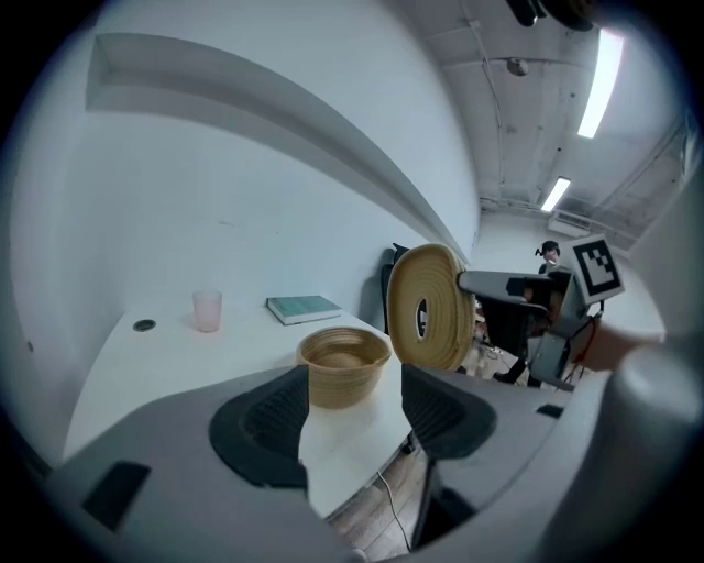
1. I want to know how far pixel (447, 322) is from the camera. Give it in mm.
203 millimeters.
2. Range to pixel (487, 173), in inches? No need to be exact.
95 inches.
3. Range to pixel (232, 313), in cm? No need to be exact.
47 centimeters.
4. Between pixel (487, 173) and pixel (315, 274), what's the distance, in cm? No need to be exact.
389 centimeters.
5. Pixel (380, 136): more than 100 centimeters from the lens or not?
No.
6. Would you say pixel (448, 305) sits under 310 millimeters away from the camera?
Yes.
